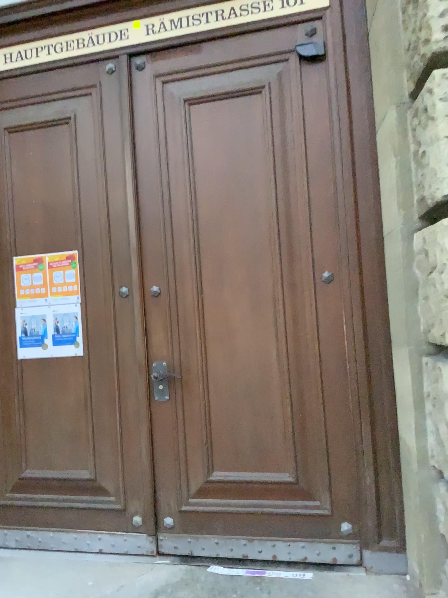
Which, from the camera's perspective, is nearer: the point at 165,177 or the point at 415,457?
the point at 415,457

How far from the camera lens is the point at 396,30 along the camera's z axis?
6.73 ft

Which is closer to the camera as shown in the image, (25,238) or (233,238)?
(233,238)

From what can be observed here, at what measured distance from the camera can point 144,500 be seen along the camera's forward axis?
9.02 ft

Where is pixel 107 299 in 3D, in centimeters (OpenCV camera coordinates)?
(-66, 4, 281)

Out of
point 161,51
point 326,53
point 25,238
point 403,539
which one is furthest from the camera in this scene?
point 25,238

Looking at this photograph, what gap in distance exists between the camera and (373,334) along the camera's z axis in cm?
246

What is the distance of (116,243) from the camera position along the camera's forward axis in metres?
2.81

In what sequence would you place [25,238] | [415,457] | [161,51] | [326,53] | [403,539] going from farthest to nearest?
[25,238] > [161,51] > [326,53] > [403,539] > [415,457]

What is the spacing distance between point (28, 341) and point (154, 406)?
0.86 meters

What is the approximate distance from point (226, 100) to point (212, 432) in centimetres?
179

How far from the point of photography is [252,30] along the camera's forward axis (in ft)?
8.67

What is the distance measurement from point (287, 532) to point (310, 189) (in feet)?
5.84

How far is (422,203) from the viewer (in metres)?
1.95

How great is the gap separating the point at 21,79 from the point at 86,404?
1966 mm

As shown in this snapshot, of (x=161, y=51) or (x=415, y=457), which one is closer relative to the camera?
(x=415, y=457)

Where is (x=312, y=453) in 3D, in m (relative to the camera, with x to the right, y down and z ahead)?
(0.46, 0.83, 2.55)

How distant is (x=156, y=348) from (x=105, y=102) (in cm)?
143

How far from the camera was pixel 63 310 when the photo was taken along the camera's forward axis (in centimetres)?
289

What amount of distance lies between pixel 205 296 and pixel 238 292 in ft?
0.60

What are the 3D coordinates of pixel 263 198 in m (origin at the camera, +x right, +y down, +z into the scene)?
(0.22, -0.50, 2.62)

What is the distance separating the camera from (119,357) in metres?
2.80

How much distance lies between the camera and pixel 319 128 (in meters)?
2.56
